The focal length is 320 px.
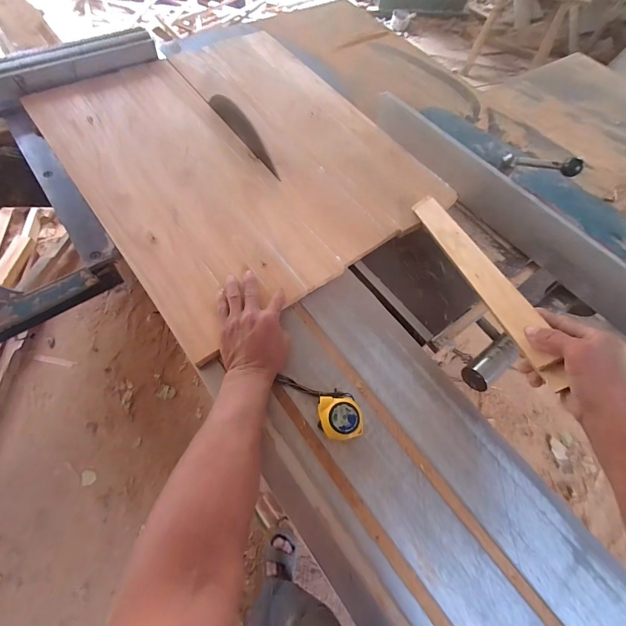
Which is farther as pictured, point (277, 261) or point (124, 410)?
point (124, 410)

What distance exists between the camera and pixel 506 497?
443 mm

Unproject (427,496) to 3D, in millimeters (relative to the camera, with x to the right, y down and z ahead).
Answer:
(152, 243, 431)

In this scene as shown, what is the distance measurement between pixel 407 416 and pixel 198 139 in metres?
0.655

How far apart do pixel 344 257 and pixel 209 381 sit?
0.302 m

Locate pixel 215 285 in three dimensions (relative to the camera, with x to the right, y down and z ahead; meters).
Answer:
(-0.156, -0.044, 0.518)

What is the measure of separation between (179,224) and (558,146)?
35.08 inches

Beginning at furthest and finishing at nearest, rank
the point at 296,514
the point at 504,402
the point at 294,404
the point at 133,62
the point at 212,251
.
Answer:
the point at 504,402 > the point at 133,62 > the point at 212,251 > the point at 294,404 > the point at 296,514

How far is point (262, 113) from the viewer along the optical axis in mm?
713

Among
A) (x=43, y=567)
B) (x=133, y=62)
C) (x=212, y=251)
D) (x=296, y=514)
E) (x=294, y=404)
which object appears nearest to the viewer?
(x=296, y=514)

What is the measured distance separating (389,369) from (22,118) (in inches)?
36.81

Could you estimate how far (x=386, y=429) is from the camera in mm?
465

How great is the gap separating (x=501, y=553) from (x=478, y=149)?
700 millimetres

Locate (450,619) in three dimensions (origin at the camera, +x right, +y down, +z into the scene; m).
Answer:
(0.160, 0.357, 0.378)

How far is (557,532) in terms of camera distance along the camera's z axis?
1.404 feet

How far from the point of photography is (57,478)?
1.190m

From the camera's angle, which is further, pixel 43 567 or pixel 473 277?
pixel 43 567

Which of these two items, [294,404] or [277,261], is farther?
[277,261]

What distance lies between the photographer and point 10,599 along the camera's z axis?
1031 mm

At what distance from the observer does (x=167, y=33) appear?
1.579m

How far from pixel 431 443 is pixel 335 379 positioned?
0.163m

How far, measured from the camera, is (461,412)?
0.486 metres

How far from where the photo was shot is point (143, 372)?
135.2 cm
